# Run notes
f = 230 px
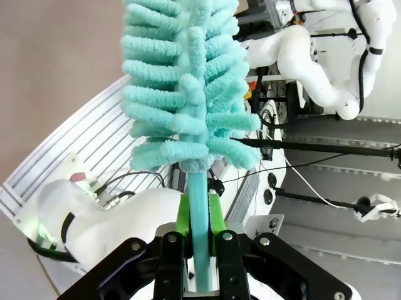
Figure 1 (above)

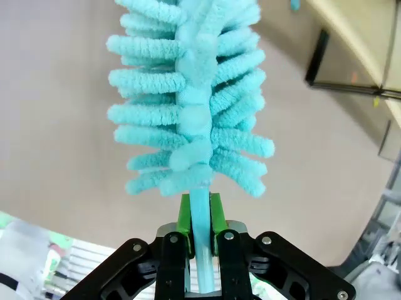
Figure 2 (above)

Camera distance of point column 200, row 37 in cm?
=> 8.7 cm.
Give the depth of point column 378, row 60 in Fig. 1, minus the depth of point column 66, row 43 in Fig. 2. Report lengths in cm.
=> 33.0 cm.
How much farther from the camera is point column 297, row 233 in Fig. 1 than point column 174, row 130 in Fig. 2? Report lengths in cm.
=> 227.2 cm.
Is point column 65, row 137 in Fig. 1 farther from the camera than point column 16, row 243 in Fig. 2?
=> Yes.
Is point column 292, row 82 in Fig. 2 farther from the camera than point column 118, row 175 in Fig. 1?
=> No.
